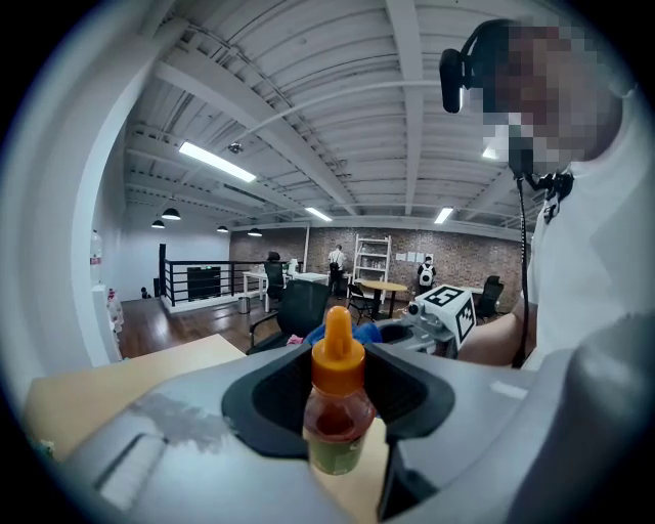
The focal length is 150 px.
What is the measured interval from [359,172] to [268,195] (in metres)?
2.347

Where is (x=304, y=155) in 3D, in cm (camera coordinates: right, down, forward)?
(-38.0, -161.8, 197.8)

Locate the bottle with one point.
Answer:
(335, 409)

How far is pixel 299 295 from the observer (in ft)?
4.698

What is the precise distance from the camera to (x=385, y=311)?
139.05 inches

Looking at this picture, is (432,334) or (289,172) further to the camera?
(289,172)

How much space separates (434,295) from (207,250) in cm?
665.1

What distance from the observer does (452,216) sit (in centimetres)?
381.6

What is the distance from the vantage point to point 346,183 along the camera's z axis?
10.807 feet

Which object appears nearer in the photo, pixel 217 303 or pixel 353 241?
pixel 217 303

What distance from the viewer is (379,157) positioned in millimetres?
2207

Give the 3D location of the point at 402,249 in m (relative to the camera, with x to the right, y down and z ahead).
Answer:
(2.196, -0.480, 4.438)

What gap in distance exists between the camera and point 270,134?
4.624ft

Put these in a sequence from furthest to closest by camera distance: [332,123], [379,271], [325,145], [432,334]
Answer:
[379,271], [325,145], [332,123], [432,334]

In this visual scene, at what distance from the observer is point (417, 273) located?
428.6 cm

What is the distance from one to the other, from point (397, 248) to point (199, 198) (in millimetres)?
6114

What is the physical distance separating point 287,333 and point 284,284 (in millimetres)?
1625

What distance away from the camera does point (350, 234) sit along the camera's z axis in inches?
196.41
